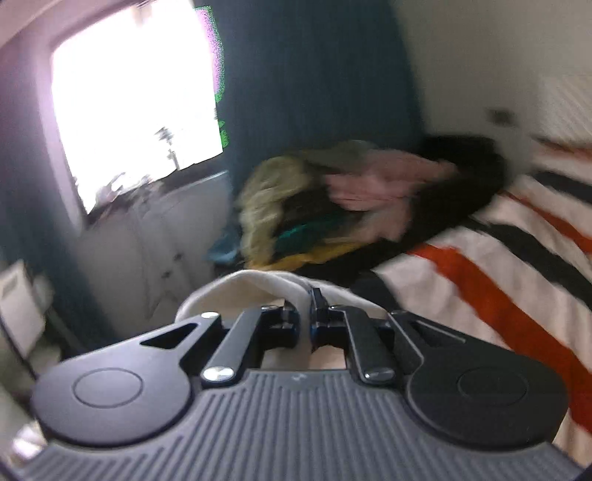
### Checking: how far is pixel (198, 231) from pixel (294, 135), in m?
About 0.773 m

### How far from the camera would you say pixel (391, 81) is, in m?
About 1.558 m

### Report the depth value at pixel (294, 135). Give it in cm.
About 148.1 cm

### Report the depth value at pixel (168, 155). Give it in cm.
About 152.6 cm

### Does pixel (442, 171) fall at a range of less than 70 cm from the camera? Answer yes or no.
No

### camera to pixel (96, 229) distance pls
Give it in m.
About 1.363 m

